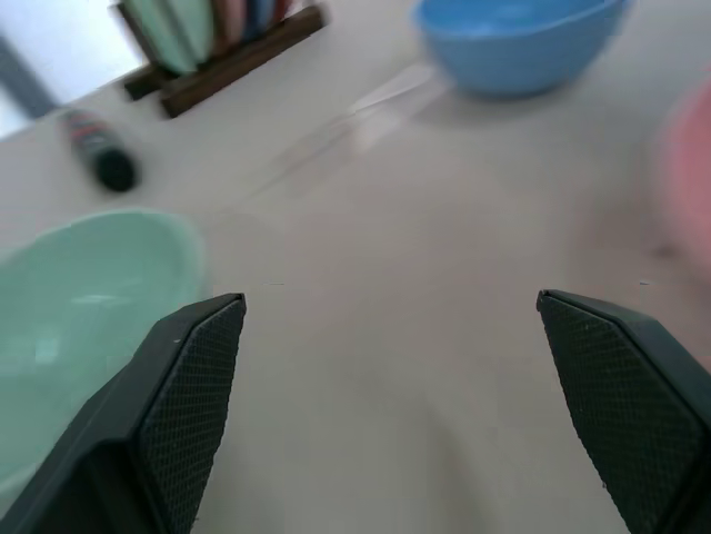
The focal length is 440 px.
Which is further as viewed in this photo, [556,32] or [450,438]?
[556,32]

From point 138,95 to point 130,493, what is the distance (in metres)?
0.554

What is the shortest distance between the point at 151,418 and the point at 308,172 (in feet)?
0.828

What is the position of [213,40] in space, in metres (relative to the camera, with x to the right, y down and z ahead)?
(-0.144, -0.234, 0.443)

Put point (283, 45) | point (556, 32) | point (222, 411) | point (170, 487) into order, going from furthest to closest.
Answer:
point (283, 45)
point (556, 32)
point (222, 411)
point (170, 487)

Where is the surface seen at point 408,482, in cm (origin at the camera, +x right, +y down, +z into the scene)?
(1.8, 6.9, 14.1)

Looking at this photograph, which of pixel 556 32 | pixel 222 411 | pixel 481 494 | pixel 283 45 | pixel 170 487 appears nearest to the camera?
pixel 170 487

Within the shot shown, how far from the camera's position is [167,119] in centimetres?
43.9

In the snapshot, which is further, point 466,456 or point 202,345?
point 466,456

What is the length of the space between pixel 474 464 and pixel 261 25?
0.481 meters

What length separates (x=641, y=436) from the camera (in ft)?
0.218

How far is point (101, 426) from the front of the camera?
56 mm

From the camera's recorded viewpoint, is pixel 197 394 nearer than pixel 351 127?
Yes

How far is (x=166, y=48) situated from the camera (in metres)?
0.446

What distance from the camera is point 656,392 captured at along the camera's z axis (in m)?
0.063

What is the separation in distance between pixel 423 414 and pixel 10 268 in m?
0.219

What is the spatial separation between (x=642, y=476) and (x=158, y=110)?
514 mm

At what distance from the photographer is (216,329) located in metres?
0.083

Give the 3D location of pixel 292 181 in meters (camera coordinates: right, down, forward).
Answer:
(-0.041, -0.059, 0.294)

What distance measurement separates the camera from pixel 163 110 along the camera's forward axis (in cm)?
44.2

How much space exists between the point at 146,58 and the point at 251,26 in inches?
5.01

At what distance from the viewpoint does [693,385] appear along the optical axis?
61mm

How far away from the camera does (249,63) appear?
1.501 feet
